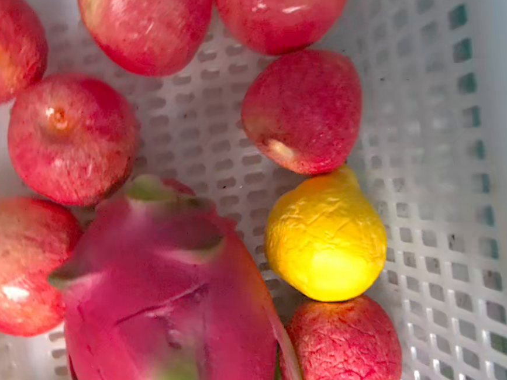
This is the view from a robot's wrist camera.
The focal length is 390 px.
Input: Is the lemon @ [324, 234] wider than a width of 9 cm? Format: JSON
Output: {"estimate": false}
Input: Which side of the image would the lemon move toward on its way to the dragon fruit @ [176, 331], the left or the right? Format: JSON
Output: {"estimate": "left"}
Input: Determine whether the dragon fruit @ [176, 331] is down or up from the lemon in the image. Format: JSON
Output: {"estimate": "down"}
